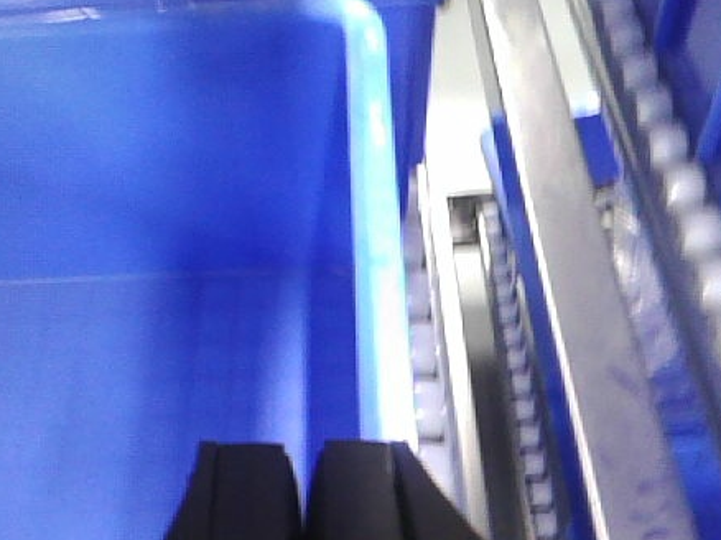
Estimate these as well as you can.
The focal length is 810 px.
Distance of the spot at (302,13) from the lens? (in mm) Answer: about 350 millimetres
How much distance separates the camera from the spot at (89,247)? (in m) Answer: about 0.443 metres
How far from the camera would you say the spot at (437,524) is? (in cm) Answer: about 9.8 centimetres
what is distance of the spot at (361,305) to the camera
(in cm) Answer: about 26.1 centimetres
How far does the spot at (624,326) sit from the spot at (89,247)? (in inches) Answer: about 11.1 inches
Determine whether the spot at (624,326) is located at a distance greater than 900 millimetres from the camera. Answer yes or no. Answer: no
